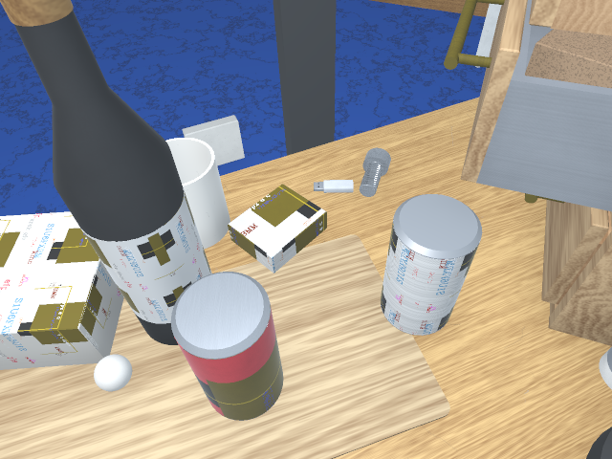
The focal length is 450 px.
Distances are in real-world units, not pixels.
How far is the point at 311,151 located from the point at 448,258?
0.314m

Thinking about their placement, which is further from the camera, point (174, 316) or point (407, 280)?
point (407, 280)

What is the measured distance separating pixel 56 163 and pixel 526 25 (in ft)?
1.106

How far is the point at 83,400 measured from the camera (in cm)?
38.3

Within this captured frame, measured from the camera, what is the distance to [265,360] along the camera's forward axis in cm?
31.1

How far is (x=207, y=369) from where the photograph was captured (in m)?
0.292

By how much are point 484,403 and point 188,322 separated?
0.252 metres

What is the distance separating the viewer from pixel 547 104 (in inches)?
11.27

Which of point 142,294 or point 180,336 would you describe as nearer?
point 180,336

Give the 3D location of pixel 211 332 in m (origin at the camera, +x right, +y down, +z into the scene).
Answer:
(-0.060, 0.065, 0.285)

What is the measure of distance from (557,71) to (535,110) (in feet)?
0.326

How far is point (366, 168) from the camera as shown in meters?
0.536

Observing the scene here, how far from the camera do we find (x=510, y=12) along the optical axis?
301mm

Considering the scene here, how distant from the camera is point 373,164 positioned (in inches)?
21.01

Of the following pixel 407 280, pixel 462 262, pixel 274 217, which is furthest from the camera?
pixel 274 217

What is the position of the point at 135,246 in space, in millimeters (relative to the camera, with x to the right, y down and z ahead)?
(-116, 11, 306)

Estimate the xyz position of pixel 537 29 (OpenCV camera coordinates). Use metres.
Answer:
(0.260, -0.225, 0.504)

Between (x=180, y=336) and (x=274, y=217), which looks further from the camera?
(x=274, y=217)

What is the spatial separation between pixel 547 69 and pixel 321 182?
0.858 ft

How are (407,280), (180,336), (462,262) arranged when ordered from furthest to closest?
(407,280) → (462,262) → (180,336)

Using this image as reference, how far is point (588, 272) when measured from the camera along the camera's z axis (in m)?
0.351

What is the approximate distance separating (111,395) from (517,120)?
0.386 metres

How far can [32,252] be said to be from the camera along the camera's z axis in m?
0.410
